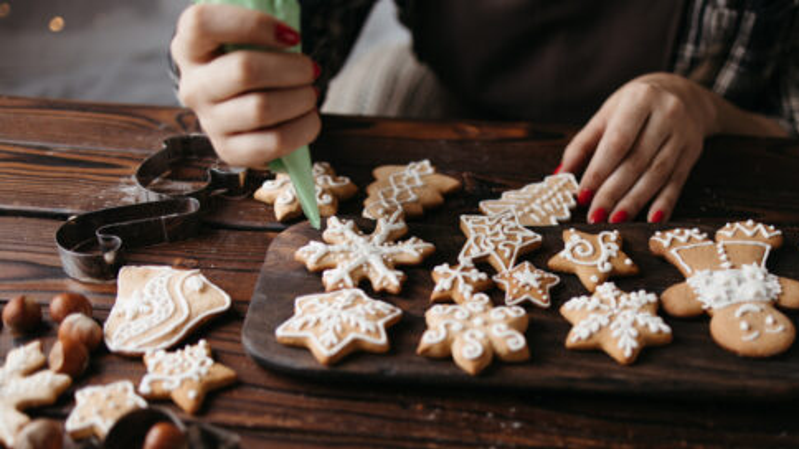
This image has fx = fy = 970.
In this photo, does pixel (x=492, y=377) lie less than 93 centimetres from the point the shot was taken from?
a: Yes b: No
a: Yes
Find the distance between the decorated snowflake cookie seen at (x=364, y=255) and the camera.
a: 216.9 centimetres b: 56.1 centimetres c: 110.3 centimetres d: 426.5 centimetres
b: 56.1 centimetres
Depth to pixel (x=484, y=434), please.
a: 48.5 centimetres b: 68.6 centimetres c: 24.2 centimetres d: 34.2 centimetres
a: 48.5 centimetres
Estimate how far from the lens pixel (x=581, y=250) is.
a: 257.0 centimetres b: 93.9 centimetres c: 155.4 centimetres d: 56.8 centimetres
d: 56.8 centimetres
